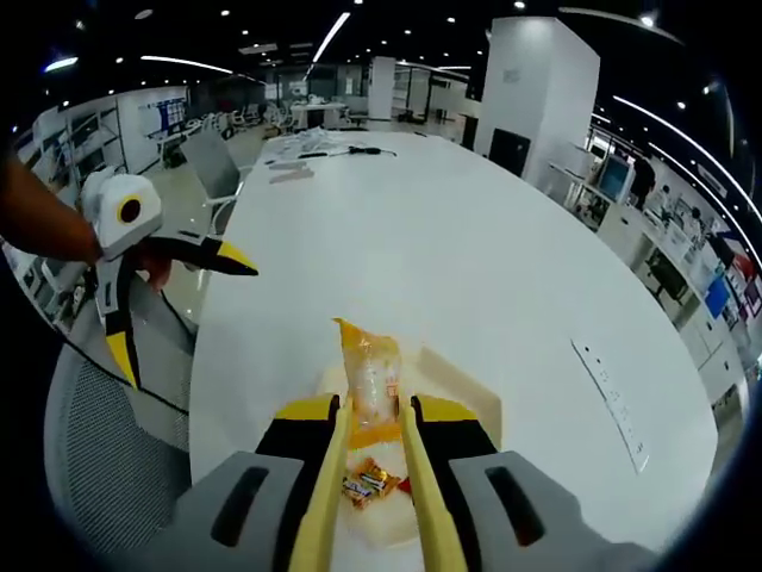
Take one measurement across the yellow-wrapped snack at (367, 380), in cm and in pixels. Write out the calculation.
Real span ≈ 2.5 cm
Edge pixels: (348, 383), (398, 377)
Apparent span = √((398 − 348)² + (383 − 377)²) = 50 px
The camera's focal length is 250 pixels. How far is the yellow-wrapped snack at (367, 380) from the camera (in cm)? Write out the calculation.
Distance from the camera = focal length × real span / apparent span = 250 × 2.5 / 50 = 12.5 cm
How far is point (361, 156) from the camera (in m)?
0.937
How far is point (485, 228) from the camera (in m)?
0.571
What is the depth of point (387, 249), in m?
0.471
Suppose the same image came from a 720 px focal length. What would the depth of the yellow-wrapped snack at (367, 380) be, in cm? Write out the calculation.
Distance from the camera = focal length × real span / apparent span = 720 × 2.5 / 50 = 36.0 cm
